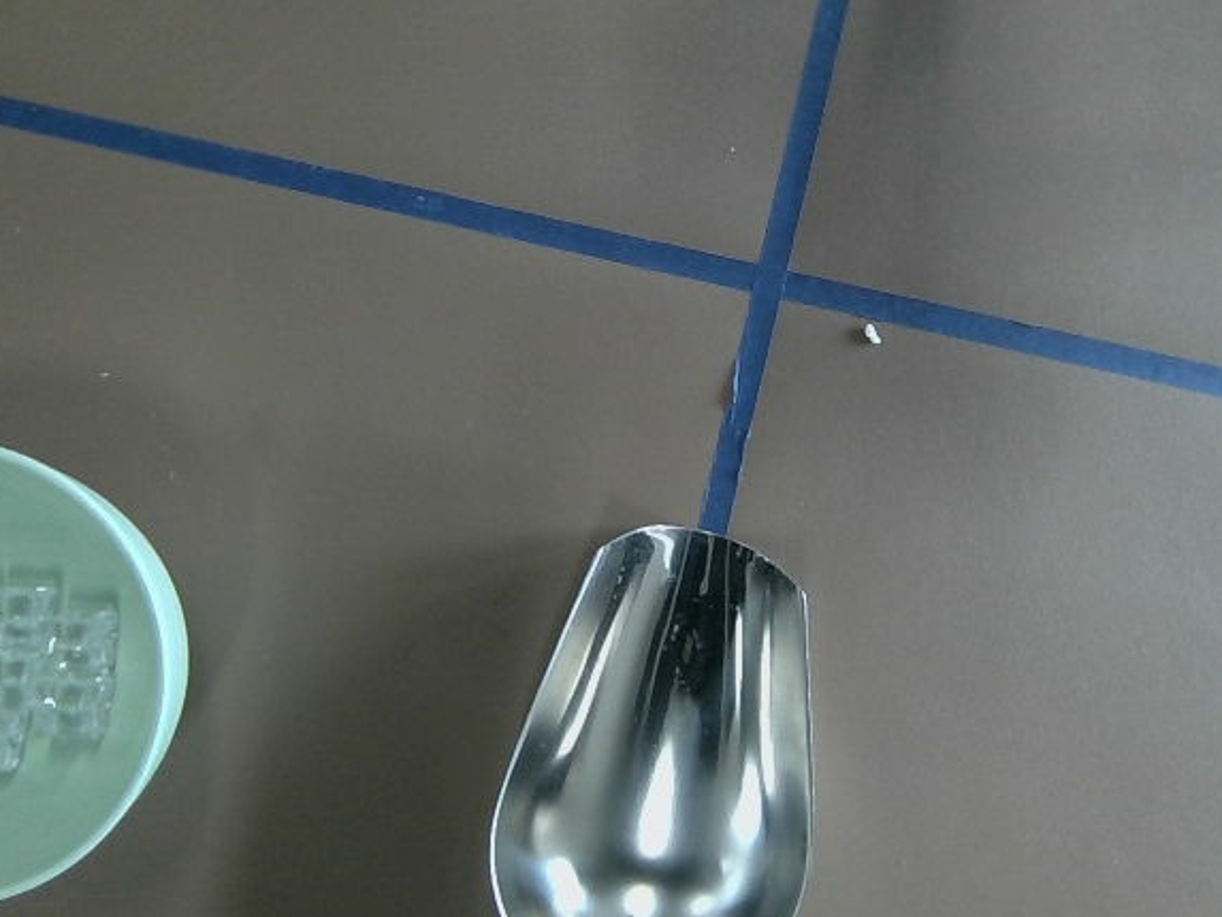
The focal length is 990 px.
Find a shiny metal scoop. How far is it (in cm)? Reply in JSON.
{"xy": [649, 830], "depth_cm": 30.7}
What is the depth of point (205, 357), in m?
0.339
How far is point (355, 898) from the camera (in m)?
0.337
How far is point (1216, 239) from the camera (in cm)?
34.0
